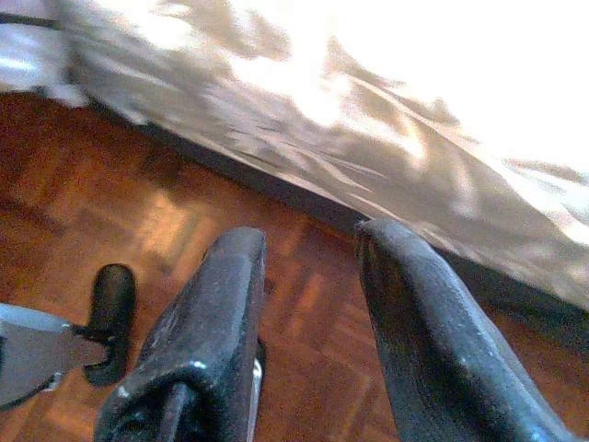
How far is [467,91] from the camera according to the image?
0.899 ft

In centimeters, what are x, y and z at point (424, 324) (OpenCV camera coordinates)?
(2.3, 1.8, 6.2)

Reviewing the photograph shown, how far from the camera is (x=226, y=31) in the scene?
11.42 inches

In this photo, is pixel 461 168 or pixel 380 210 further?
pixel 380 210

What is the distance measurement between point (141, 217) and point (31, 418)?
0.399m

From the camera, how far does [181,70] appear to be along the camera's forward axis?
324mm

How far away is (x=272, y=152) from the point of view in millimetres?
400

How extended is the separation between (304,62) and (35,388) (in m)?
0.443

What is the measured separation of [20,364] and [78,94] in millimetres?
291

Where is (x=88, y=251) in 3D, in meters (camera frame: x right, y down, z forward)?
(-0.377, 0.062, 0.683)

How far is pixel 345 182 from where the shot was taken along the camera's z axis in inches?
15.36

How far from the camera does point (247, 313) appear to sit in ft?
0.206

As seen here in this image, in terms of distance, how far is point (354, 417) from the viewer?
2.255ft

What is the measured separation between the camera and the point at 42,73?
1.133 feet

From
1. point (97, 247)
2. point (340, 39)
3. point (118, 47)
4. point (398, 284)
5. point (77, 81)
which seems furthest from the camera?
point (97, 247)

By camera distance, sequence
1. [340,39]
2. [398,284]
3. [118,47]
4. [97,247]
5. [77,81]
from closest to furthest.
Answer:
[398,284] → [340,39] → [118,47] → [77,81] → [97,247]

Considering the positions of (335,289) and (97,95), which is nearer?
(97,95)

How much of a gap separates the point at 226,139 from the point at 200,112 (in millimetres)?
49

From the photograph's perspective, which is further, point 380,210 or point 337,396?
point 337,396

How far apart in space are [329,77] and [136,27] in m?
0.165

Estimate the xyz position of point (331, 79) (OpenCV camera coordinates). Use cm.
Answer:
(3.3, -11.2, 29.5)

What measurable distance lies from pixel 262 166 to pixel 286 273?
0.303 m

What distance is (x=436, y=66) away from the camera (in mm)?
275
